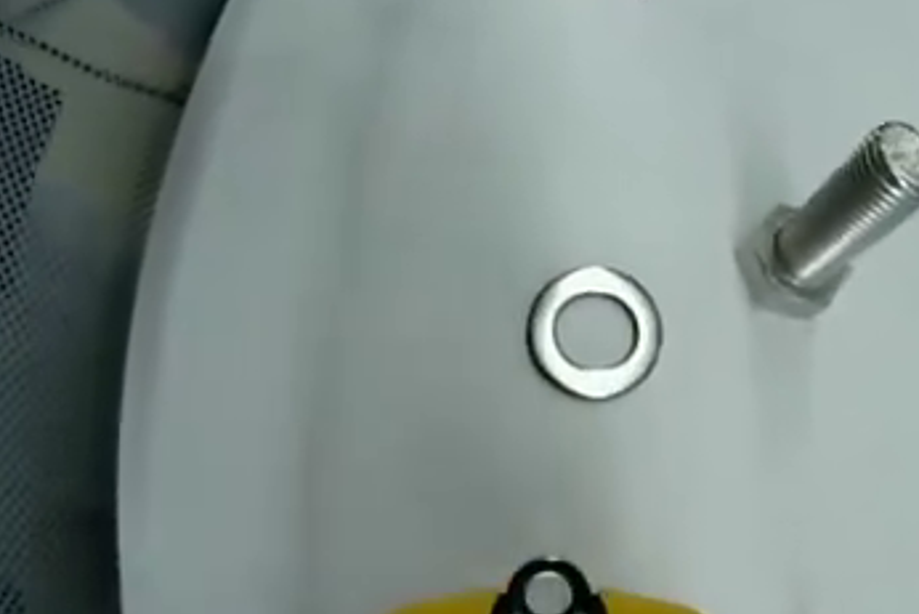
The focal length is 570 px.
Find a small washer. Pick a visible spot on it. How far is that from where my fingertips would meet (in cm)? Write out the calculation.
Where the fingertips would meet: pixel (540, 607), depth ≈ 12.5 cm
Small washer: pixel (593, 283), depth ≈ 15.0 cm
Ahead = object depth − fingertip depth = 15.0 − 12.5 = 2.5 cm
Right of the fingertips ≈ 1.5 cm
Down from the fingertips ≈ -7.9 cm
Distance = √(ahead² + right² + down²) = √(2.5² + 1.5² + (-7.9)²) = 8.4 cm
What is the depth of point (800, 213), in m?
0.125
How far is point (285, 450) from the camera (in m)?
0.142
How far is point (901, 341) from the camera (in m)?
0.147
